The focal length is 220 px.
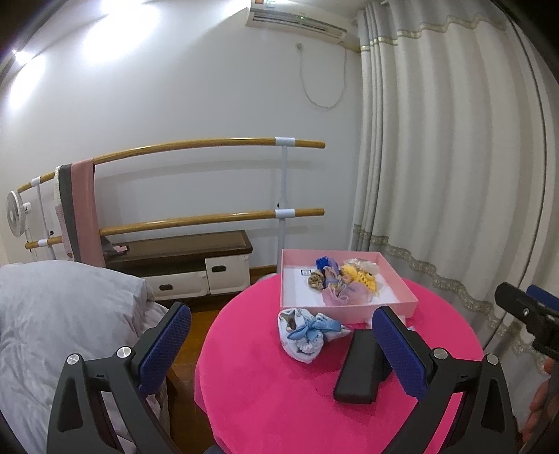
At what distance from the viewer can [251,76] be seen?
1.31 meters

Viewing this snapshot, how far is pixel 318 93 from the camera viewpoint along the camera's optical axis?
4.932 ft

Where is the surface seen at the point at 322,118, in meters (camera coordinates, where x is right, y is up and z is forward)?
(0.342, 0.975, 1.603)

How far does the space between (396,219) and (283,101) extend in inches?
47.86

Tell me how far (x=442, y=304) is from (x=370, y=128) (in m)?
1.56

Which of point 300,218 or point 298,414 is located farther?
point 300,218

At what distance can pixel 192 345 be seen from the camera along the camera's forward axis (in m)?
1.19

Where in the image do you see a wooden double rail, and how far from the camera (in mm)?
[209, 143], 1206 mm

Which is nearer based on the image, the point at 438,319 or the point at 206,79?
the point at 438,319

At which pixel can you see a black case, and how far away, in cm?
(360, 363), 25.7 cm

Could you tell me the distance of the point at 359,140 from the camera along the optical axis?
5.806 feet

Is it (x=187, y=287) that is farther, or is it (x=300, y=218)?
(x=300, y=218)

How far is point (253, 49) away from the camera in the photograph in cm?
121.5

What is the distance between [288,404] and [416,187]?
1461 millimetres

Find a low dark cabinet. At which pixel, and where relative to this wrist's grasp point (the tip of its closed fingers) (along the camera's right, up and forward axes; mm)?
(182, 258), offset (-657, -112, 1226)

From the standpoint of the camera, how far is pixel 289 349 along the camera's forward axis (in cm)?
31.0

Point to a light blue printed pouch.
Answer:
[304, 332]

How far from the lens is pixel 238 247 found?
146.7cm

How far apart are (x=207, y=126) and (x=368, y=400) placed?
1665 millimetres

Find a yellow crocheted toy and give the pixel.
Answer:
[362, 278]

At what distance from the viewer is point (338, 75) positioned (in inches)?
58.02

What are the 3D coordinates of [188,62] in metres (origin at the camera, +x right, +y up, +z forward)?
(-0.680, 1.275, 1.121)

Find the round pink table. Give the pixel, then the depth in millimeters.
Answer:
(273, 391), 252 millimeters
